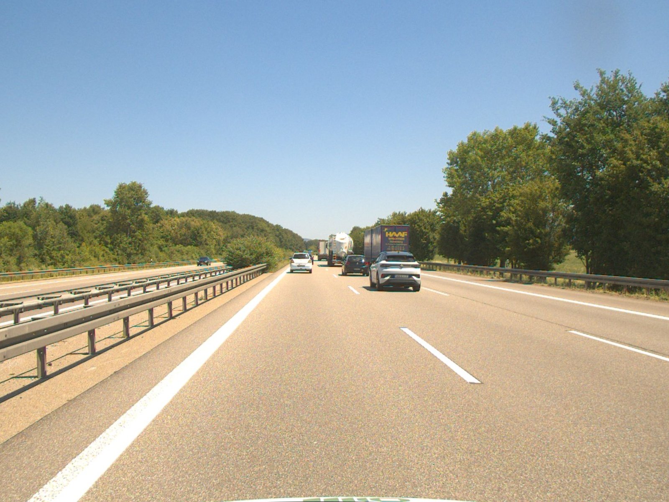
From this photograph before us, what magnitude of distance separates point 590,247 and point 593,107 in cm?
812

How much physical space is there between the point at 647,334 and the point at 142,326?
33.9 ft

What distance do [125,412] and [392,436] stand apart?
256 cm

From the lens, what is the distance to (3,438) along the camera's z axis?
5.51 metres

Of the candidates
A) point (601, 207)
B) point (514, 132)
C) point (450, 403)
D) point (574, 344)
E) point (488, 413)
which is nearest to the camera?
point (488, 413)

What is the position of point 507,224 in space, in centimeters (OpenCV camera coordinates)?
(1568, -225, 6162)

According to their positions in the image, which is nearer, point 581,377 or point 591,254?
point 581,377

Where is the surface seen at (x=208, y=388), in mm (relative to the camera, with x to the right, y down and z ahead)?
(-1436, 1485, 7654)

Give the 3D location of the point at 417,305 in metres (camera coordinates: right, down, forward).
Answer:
(2.46, 1.55, 20.17)

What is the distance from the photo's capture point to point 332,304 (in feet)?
66.5

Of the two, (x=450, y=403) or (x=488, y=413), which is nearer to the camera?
(x=488, y=413)

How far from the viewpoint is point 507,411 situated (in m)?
6.60

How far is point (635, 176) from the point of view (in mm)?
34872

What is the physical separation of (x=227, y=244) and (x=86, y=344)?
3886 centimetres

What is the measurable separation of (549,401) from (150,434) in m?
4.12

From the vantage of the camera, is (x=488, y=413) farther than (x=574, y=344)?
No

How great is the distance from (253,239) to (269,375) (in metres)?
43.2

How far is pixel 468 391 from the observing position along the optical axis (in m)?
7.59

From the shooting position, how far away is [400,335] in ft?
41.7

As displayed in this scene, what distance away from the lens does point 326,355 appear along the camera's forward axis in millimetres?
10117

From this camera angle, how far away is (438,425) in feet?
19.9

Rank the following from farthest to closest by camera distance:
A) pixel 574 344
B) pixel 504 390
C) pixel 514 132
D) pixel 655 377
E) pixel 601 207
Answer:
pixel 514 132
pixel 601 207
pixel 574 344
pixel 655 377
pixel 504 390

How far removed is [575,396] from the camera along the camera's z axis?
7435mm
